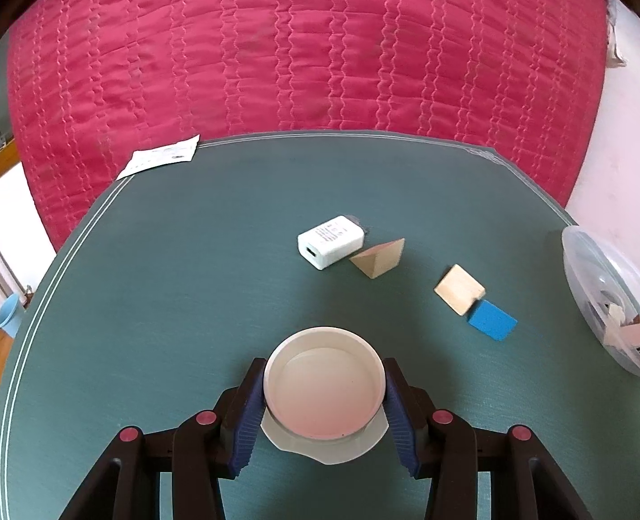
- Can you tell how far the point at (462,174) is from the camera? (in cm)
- 37.7 cm
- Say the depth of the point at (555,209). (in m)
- 0.340 m
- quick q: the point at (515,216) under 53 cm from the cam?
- yes
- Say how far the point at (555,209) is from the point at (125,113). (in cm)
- 82.8 cm
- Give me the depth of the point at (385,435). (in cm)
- 12.1 cm
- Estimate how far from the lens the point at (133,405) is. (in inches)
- 4.9 in
